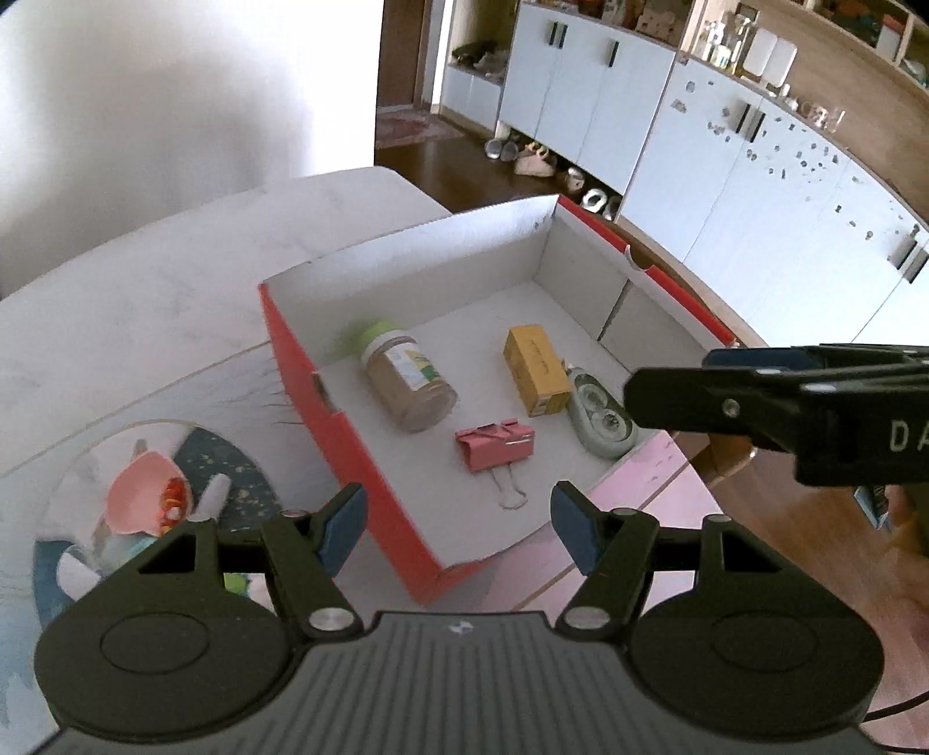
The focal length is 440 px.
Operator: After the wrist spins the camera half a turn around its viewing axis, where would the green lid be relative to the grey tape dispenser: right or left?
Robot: right
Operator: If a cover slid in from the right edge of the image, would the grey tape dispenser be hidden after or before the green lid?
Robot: before
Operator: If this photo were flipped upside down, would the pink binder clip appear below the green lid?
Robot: no
